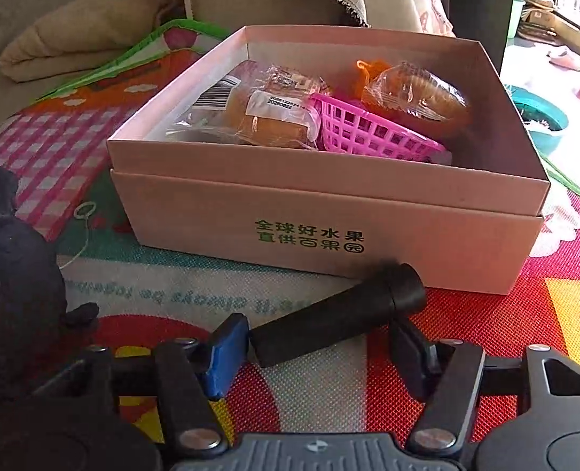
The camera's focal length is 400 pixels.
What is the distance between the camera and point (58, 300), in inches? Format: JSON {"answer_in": 6.1}
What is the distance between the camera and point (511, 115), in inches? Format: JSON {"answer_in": 7.1}
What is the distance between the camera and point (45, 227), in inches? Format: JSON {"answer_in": 9.4}
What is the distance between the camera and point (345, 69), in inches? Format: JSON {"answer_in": 12.2}
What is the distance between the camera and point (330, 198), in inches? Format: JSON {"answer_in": 6.3}
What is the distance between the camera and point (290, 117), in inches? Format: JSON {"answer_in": 8.0}
